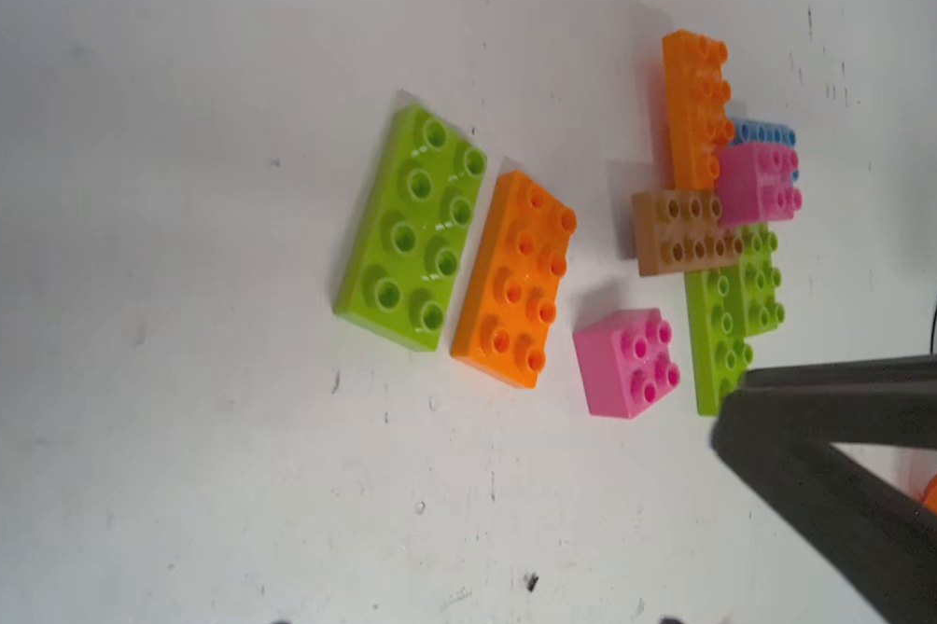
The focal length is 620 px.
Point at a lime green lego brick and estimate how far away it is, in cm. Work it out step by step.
Position in the image: (399, 280)
Edge pixels: (383, 335), (447, 125)
Size in pixels = √((447 - 383)² + (335 - 125)²) = 220 px
Real size ≈ 6.3 cm
Distance from the camera = focal length · real size / size in pixels = 620 · 6.3 / 220 = 17.8 cm
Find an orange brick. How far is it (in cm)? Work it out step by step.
Position in the image: (511, 299)
Edge pixels: (494, 375), (540, 187)
Size in pixels = √((540 - 494)² + (375 - 187)²) = 194 px
Real size ≈ 6.4 cm
Distance from the camera = focal length · real size / size in pixels = 620 · 6.4 / 194 = 20.5 cm
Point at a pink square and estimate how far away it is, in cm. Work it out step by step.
Position in the image: (623, 346)
Edge pixels: (582, 373), (669, 356)
Size in pixels = √((669 - 582)² + (373 - 356)²) = 89 px
Real size ≈ 3.5 cm
Distance from the camera = focal length · real size / size in pixels = 620 · 3.5 / 89 = 24.4 cm
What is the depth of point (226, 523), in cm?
15.7
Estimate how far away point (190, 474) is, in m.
0.153
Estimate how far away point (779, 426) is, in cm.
13.9
